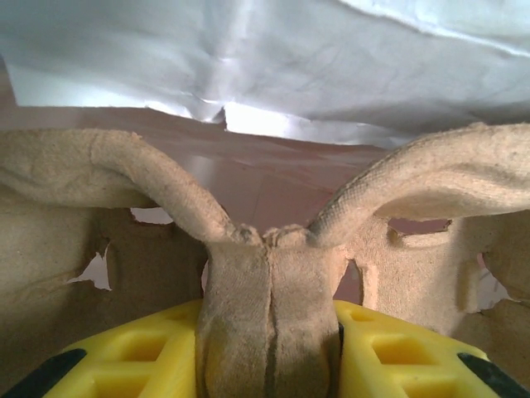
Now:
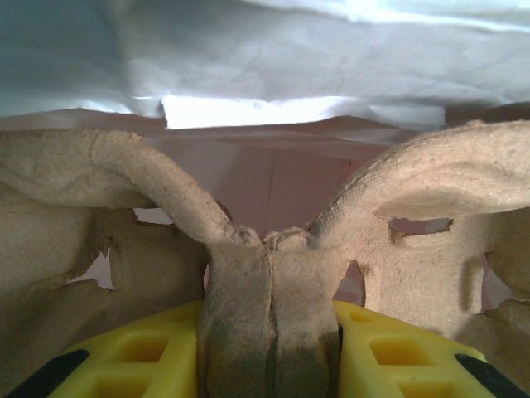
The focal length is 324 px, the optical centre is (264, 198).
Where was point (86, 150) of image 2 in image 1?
moved
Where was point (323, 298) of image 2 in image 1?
moved
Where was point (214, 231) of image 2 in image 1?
moved
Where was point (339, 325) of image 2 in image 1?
on the gripper
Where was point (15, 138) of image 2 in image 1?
moved
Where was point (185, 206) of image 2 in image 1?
moved
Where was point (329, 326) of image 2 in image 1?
moved
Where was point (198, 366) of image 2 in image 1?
on the gripper
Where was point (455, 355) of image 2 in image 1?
on the gripper
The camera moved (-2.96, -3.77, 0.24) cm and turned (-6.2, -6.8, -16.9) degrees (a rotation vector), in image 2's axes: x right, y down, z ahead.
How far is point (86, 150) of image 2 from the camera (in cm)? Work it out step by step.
In image 1: it moved, so can't triangulate
Depth by eye ≈ 6.4 cm
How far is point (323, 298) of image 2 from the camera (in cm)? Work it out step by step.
In image 1: it moved, so can't triangulate
Depth by eye ≈ 6.9 cm
